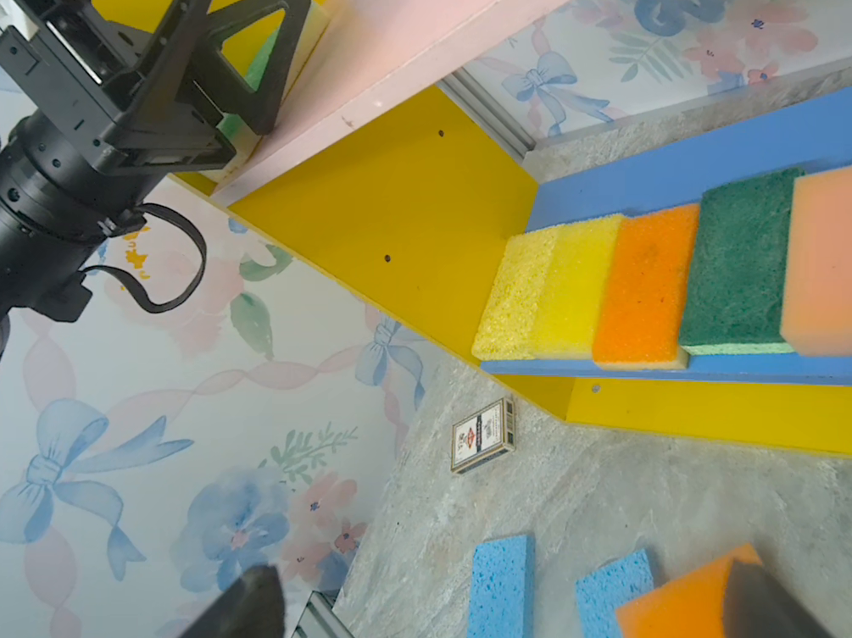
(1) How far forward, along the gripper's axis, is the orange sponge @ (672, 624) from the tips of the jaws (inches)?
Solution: 7.8 inches
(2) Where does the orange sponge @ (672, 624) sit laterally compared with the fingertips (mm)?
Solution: 128 millimeters to the right
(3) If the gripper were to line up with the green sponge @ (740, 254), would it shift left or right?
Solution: right
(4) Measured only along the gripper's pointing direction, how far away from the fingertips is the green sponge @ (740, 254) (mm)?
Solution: 266 millimeters
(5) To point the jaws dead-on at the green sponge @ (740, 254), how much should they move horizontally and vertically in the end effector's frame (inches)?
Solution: 6.1 inches to the right and 2.7 inches down
